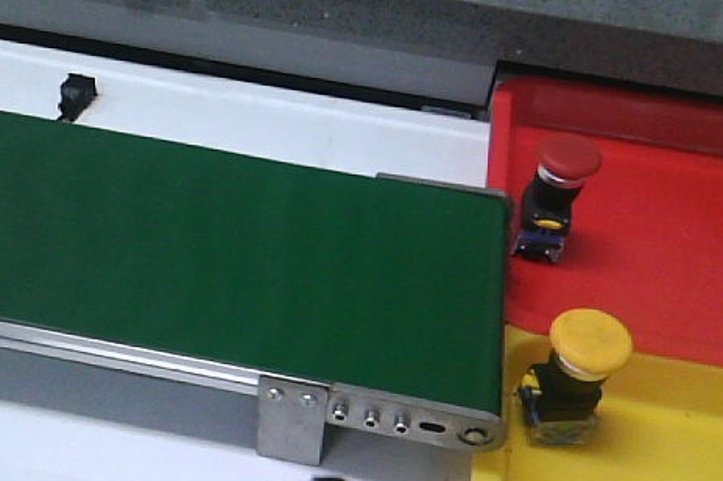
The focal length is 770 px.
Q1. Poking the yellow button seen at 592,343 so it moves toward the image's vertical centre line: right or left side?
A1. right

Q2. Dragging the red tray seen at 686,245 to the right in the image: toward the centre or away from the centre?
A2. away from the centre

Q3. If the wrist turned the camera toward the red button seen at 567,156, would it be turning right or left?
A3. right

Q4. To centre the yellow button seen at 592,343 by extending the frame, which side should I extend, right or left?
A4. right

